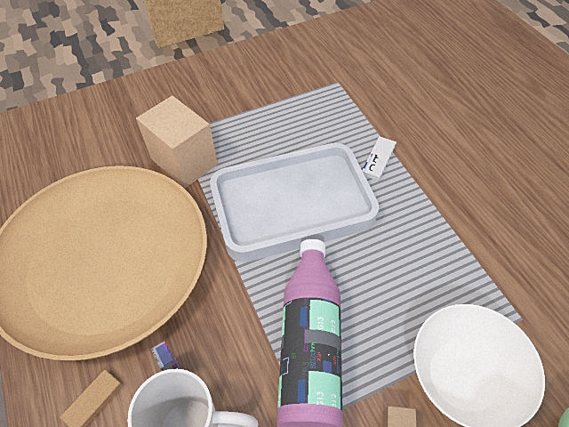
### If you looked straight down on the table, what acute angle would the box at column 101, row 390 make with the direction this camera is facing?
37°.

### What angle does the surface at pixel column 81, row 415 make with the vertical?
89°.

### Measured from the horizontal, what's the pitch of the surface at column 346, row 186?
0°.

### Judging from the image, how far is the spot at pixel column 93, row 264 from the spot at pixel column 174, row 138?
7.4 in.

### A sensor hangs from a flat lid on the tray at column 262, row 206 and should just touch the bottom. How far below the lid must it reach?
0.7 in.

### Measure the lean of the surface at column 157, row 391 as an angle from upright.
3°.

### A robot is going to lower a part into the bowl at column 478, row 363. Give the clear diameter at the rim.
4.8 in.

